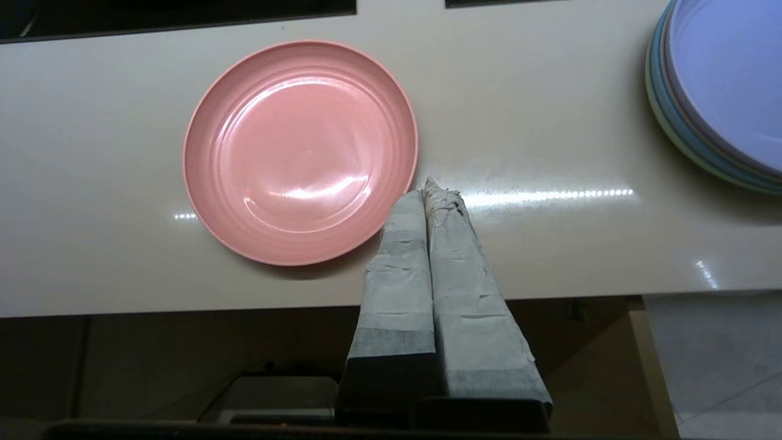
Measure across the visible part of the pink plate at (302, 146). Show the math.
Actual size ≈ 19.5 cm
Endpoints: (231, 248), (366, 55)
Size in the image = √((366 − 231)² + (248 − 55)²) = 236 px
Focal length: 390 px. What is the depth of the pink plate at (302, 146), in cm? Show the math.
Distance from the camera = focal length × actual size / size in the image = 390 × 19.5 / 236 = 32.2 cm
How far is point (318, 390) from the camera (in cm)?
101.1
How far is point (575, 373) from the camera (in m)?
0.495
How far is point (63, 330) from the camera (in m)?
1.176
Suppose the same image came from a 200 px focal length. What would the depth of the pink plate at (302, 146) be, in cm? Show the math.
Distance from the camera = focal length × actual size / size in the image = 200 × 19.5 / 236 = 16.5 cm
